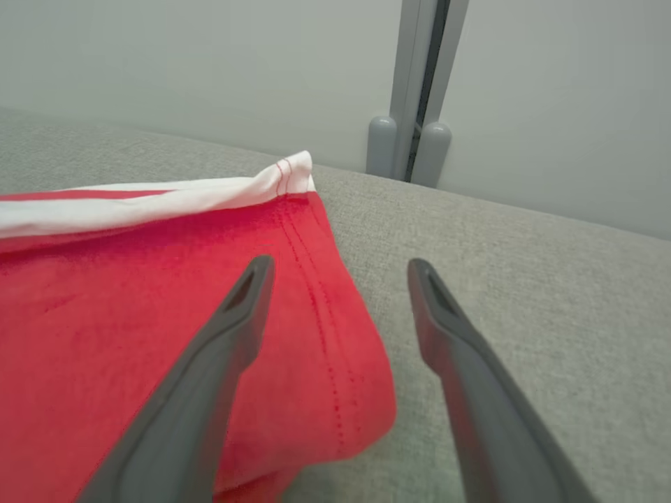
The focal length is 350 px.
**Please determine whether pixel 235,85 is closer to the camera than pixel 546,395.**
no

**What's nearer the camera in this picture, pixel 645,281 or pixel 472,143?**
Pixel 645,281, I think.

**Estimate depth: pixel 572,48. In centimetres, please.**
31.4 centimetres or so.

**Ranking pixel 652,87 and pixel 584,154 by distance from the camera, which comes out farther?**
That would be pixel 584,154.

